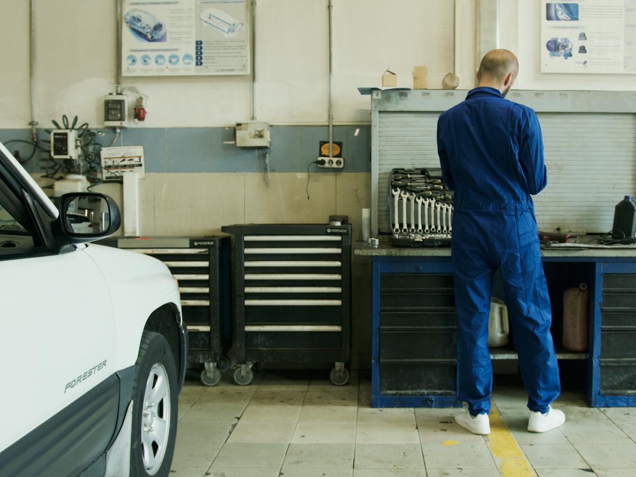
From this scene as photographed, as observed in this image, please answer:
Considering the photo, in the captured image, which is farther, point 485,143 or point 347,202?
point 347,202

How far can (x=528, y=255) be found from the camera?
2391 millimetres

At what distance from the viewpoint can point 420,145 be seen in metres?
3.33

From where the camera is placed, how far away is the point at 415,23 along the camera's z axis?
3459mm

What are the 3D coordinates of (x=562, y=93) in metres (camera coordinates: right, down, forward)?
(1.41, -0.84, 3.23)

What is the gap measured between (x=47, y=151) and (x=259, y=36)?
1502 millimetres

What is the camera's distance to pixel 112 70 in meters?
3.65

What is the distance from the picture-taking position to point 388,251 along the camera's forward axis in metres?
2.75

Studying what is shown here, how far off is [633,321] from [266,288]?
1.89m

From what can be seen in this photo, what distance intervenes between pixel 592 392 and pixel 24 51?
151 inches

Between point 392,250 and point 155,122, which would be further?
point 155,122

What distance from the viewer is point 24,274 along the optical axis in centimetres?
118

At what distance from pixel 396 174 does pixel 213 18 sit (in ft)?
4.88

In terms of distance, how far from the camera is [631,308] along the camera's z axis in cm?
270

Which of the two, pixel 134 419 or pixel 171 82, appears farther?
pixel 171 82

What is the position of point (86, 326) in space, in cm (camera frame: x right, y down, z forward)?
(-53, 20, 136)

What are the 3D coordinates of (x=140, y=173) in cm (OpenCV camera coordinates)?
(-109, -40, 365)

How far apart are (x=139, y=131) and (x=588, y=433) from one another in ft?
9.84

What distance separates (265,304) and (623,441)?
6.08 feet

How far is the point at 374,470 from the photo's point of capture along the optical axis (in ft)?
7.10

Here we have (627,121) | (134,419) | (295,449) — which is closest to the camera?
(134,419)

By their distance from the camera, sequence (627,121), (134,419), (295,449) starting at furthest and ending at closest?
(627,121) > (295,449) > (134,419)

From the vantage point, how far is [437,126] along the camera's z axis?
3093 mm
